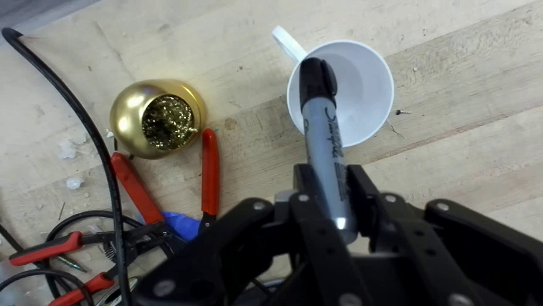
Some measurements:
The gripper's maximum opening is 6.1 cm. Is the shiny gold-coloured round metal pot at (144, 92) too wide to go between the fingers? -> yes
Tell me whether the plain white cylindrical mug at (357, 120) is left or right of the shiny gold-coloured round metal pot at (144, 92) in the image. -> right
